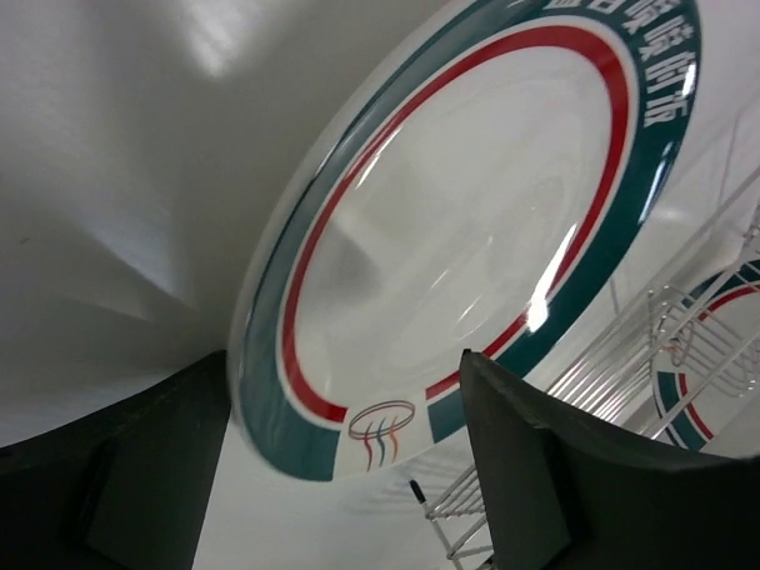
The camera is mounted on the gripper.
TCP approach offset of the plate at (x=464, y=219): 43 millimetres
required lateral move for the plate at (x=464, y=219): right
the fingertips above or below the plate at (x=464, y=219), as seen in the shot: below
